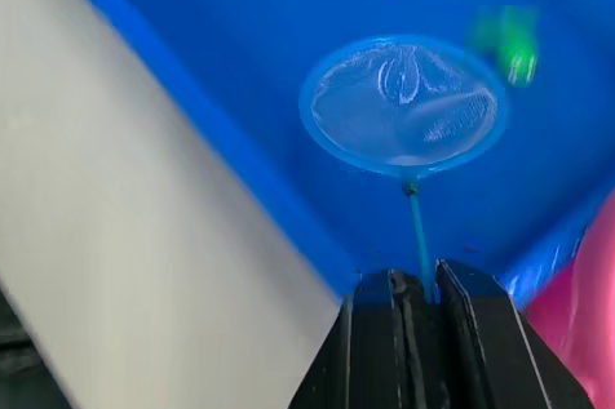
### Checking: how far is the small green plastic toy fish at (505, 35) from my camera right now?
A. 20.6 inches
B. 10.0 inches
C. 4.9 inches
B

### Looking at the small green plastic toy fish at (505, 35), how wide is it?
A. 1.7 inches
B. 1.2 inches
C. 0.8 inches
B

